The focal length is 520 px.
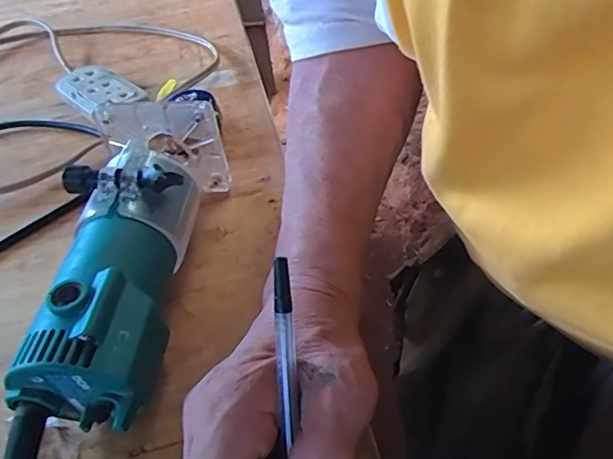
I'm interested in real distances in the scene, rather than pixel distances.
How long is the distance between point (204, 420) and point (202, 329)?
0.433 feet

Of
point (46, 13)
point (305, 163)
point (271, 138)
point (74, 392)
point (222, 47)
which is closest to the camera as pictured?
point (74, 392)

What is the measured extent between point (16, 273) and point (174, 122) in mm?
168

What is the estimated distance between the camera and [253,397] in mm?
226

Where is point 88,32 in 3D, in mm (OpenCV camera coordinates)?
(-295, -266, 725)

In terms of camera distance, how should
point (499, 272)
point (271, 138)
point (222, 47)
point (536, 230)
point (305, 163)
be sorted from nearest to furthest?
1. point (536, 230)
2. point (499, 272)
3. point (305, 163)
4. point (271, 138)
5. point (222, 47)

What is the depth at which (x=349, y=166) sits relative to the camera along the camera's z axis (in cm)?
31.0

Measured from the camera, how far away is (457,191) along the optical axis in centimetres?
25.7

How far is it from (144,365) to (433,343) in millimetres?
328

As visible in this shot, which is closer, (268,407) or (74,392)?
(268,407)

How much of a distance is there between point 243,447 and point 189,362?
0.418ft

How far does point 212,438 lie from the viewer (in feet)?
0.71

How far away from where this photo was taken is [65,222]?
1.470 feet

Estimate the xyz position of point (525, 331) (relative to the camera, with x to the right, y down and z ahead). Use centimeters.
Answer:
(18.7, 8.7, 43.6)

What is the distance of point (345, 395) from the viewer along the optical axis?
0.753 feet

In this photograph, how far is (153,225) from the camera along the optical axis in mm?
347

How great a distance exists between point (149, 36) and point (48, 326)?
0.52 metres

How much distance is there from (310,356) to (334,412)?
0.100ft

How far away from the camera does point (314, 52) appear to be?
1.088 feet

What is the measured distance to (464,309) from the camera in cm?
48.1

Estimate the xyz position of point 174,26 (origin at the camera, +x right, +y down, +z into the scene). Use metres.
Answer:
(-0.175, -0.272, 0.710)

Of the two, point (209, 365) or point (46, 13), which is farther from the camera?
point (46, 13)

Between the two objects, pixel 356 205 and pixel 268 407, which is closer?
pixel 268 407
